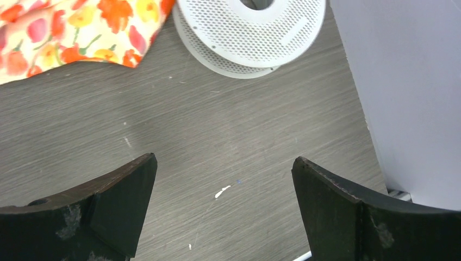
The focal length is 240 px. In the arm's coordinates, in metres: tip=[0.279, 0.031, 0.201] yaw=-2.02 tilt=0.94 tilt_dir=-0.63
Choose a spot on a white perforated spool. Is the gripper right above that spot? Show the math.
White perforated spool: pixel (250, 32)
Spot straight below the gripper: (193, 151)
Error right in the picture ≈ 0.062 m
Error up in the picture ≈ 0.147 m
Picture right, in the arm's axes = (cos(yaw), sin(yaw)) = (cos(-2.02), sin(-2.02)) = (-0.434, -0.901)
Picture up, in the arm's axes = (-sin(yaw), cos(yaw)) = (0.901, -0.434)
Move = error right * picture right + error up * picture up = 0.062 * (-0.434, -0.901) + 0.147 * (0.901, -0.434) = (0.106, -0.120) m
Target = tip + move = (0.279, 0.031) + (0.106, -0.120) = (0.385, -0.089) m
Distance to move = sqrt(0.106^2 + (-0.120)^2) = 0.160 m
Lined up (within 0.02 m)? 0.160 >= 0.02, so no
